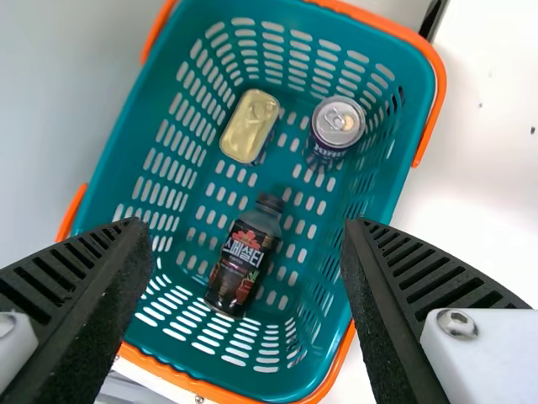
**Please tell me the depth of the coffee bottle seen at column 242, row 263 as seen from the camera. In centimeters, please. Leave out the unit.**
40.9

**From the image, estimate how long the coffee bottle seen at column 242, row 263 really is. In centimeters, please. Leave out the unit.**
15.9

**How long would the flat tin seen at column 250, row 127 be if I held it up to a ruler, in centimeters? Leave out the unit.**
10.3

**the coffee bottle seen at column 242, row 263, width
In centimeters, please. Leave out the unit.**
5.8

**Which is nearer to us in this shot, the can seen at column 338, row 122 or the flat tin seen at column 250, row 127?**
can

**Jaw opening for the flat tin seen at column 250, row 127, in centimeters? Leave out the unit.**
5.8

